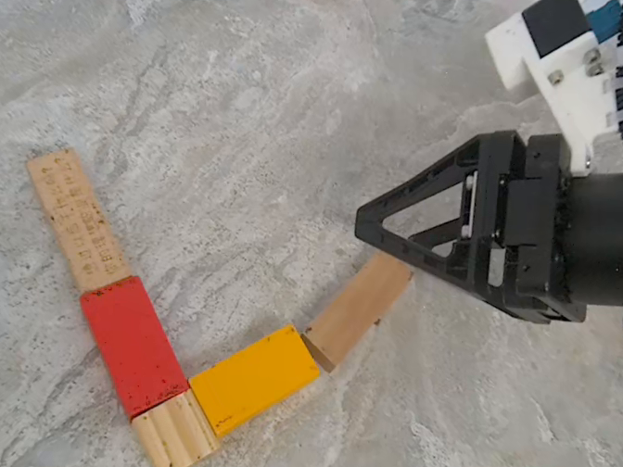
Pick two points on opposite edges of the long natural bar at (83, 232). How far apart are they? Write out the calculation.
True size ≈ 7.4 cm
Endpoints: (49, 153), (107, 286)
Size in pixels = sqrt((107 - 49)^2 + (286 - 153)^2) = 145 px
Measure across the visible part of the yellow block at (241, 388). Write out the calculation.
True size ≈ 5.8 cm
Endpoints: (203, 410), (308, 351)
Size in pixels = sqrt((308 - 203)^2 + (410 - 351)^2) = 120 px
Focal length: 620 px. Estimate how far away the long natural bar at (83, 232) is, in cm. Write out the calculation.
Depth = focal length * true size / size in pixels = 620 * 7.4 / 145 = 31.6 cm
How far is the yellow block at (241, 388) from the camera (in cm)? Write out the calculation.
Depth = focal length * true size / size in pixels = 620 * 5.8 / 120 = 30.0 cm
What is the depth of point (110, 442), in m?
0.286
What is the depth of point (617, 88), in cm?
27.7
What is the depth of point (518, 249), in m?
0.263
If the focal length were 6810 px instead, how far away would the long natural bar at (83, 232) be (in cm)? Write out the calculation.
Depth = focal length * true size / size in pixels = 6810 * 7.4 / 145 = 347.5 cm
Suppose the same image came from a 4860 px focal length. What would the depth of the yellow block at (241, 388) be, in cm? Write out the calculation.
Depth = focal length * true size / size in pixels = 4860 * 5.8 / 120 = 234.9 cm
